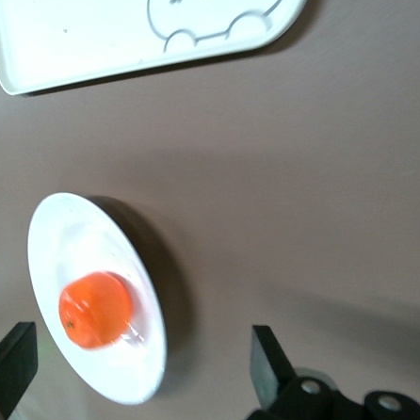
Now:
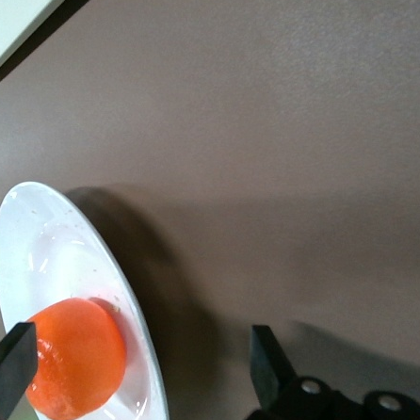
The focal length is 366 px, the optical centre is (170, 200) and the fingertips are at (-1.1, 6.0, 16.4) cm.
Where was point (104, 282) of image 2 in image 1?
[120, 263]
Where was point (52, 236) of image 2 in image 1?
[79, 227]
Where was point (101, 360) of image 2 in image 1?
[116, 313]
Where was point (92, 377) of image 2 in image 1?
[113, 323]
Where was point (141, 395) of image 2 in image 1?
[145, 334]
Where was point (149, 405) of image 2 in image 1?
[151, 341]
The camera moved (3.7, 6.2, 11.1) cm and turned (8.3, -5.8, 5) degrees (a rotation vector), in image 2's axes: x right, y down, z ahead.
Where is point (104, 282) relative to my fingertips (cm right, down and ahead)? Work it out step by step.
Same point in image 1: (120, 263)
Lens distortion: small
Corrected for the turn = (120, 263) rotated by (-8.3, 5.8, -5) degrees = (164, 321)
Shift in x = 164 − 104 = 60 px
Pixels from centre = 164 − 170 = -6 px
Depth = (focal length × move right − pixels from centre × move ahead) ÷ shift = (366 × 3.7 − (-6) × 11.1) ÷ 60 = (1354.2 − (-66.6)) ÷ 60 = 1420.8 ÷ 60 = 23.7 cm
Right of the camera ≈ -4.4 cm
Down from the camera ≈ 5.4 cm
From the fingertips = (right, down, depth) − fingertips = (-4.4, 5.4, 23.7) − (-1.1, 6.0, 16.4) = (-3.3, -0.6, 7.3) cm
Between the fingers? no
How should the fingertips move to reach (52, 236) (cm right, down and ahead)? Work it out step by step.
Same point in image 1: (79, 227)
Lens distortion: small
Corrected for the turn = (79, 227) rotated by (-8.3, 5.8, -5) degrees = (121, 287)
Shift in x = 121 − 52 = 69 px
Pixels from centre = 121 − 170 = -49 px
Depth = (focal length × move right − pixels from centre × move ahead) ÷ shift = (366 × 3.7 − (-49) × 11.1) ÷ 69 = (1354.2 − (-543.9)) ÷ 69 = 1898.1 ÷ 69 = 27.5 cm
Right of the camera = (x − centre x) × depth ÷ focal length = (52 − 170) × 27.5 ÷ 366 = -8.9 cm
Down from the camera = (y − centre y) × depth ÷ focal length = (236 − 200) × 27.5 ÷ 366 = 2.7 cm
From the fingertips = (right, down, depth) − fingertips = (-8.9, 2.7, 27.5) − (-1.1, 6.0, 16.4) = (-7.8, -3.3, 11.1) cm
Between the fingers? no
